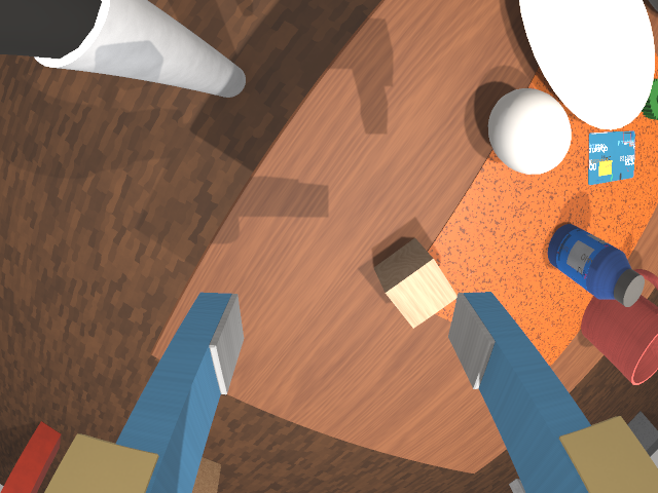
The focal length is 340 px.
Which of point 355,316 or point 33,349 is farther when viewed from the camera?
point 33,349

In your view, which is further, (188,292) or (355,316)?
(355,316)

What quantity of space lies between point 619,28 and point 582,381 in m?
1.91

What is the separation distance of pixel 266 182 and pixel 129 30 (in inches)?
7.35

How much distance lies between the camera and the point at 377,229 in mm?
275

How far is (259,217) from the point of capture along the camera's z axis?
263 millimetres

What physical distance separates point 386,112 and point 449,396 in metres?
0.32

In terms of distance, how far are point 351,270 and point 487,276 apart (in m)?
0.13

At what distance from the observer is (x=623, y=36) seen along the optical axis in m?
0.21

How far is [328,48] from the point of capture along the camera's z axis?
792 millimetres

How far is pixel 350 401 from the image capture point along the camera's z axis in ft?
1.14

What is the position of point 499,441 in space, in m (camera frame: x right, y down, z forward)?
(0.262, 0.300, 0.420)

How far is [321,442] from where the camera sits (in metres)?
1.34

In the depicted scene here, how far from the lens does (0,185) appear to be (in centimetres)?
80.8

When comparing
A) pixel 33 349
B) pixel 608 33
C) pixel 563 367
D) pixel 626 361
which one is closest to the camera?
pixel 608 33

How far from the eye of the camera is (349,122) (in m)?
0.24

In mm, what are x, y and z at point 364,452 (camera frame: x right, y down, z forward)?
(168, 974, 1403)
